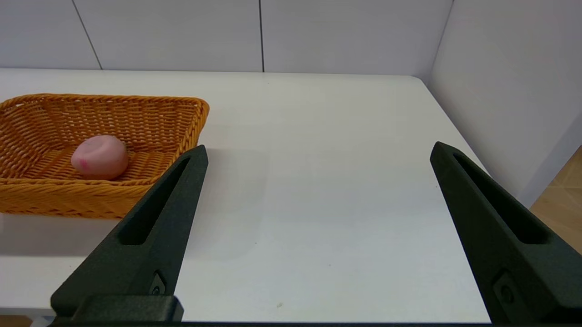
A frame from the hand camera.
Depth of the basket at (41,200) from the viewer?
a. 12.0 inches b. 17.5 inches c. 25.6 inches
a
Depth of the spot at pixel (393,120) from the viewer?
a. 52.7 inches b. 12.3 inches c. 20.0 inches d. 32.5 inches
c
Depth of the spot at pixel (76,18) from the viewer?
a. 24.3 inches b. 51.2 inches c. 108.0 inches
a
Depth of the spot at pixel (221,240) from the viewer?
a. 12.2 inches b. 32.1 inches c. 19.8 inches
a
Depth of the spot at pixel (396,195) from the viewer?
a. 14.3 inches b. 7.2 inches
a
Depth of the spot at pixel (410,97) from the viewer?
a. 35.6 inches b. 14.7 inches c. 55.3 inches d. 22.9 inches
d
